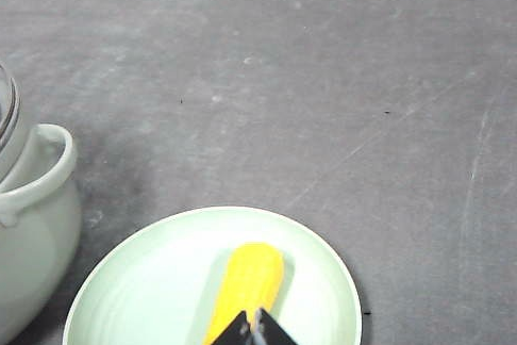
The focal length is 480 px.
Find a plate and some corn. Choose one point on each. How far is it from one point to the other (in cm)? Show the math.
Plate: pixel (139, 315), depth: about 35.4 cm
Corn: pixel (250, 284), depth: about 32.1 cm
Gap in the image plane: about 8.6 cm
Depth gap = 35.4 - 32.1 = 3.3 cm
Straight-line distance = sqrt(gap in the image plane^2 + depth gap^2) = sqrt(8.6^2 + 3.3^2) = 9.2 cm
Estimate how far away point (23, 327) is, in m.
0.337
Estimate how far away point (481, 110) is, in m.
0.486
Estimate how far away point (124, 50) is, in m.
0.635
